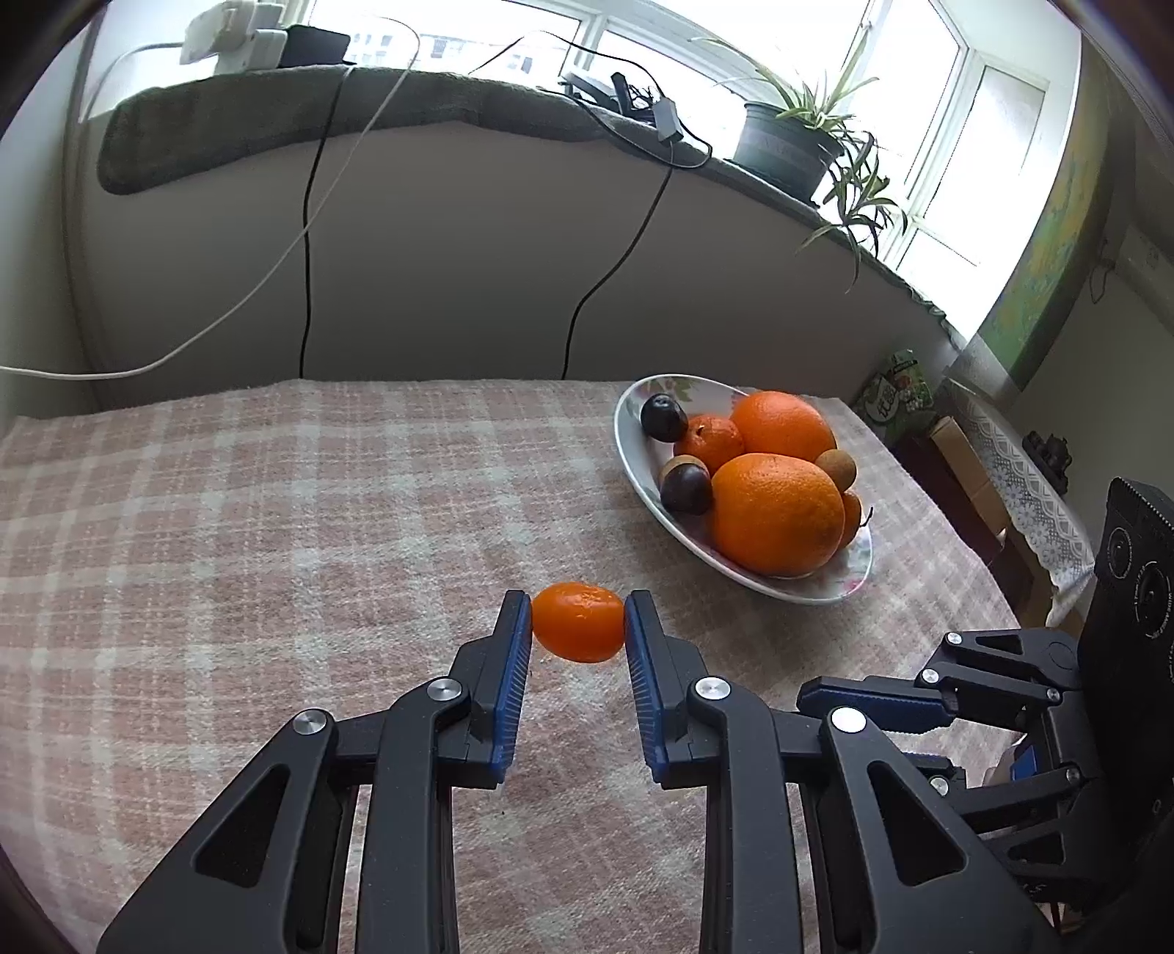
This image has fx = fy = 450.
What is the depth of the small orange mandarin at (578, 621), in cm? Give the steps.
Physical size ≈ 2.3 cm
Edge pixels: (578, 582), (578, 663)
Apparent size = 663 − 582 = 81 px
Distance = focal length × physical size / apparent size = 450 × 2.3 / 81 = 12.8 cm
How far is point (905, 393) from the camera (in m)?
0.678
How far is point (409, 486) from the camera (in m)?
0.203
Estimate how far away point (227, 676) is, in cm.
11.5
